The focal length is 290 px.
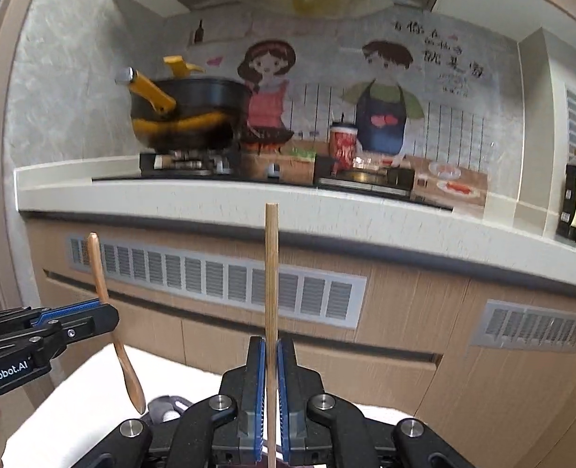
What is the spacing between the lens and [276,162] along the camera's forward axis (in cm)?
93.7

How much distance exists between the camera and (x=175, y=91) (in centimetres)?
52.4

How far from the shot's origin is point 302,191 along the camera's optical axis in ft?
1.153

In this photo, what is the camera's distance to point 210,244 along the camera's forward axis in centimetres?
41.6

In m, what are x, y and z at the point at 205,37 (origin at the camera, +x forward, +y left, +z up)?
(0.878, 0.292, 0.756)

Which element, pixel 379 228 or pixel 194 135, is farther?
pixel 194 135

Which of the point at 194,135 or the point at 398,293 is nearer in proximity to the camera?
the point at 398,293

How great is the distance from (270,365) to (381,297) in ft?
0.994

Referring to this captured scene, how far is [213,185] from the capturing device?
0.370 meters

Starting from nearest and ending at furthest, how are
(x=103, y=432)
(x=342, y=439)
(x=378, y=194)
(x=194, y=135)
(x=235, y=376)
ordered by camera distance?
(x=342, y=439)
(x=235, y=376)
(x=103, y=432)
(x=378, y=194)
(x=194, y=135)

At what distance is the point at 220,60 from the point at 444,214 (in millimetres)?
938

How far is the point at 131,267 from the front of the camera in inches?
18.08

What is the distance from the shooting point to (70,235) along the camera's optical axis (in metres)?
0.483

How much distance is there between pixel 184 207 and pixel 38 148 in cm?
55.8

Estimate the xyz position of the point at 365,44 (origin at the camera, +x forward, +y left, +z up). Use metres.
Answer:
(0.787, -0.263, 0.636)

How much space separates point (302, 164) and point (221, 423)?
2.914 ft

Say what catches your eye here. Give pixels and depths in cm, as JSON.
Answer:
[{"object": "wooden chopstick", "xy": [271, 327], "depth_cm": 11.4}]

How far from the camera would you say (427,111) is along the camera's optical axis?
2.624ft
